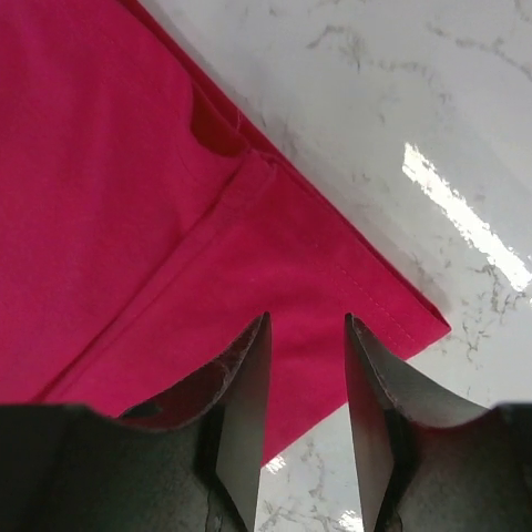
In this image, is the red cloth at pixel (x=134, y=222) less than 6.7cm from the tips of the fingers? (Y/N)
N

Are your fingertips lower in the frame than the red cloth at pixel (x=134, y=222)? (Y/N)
Y

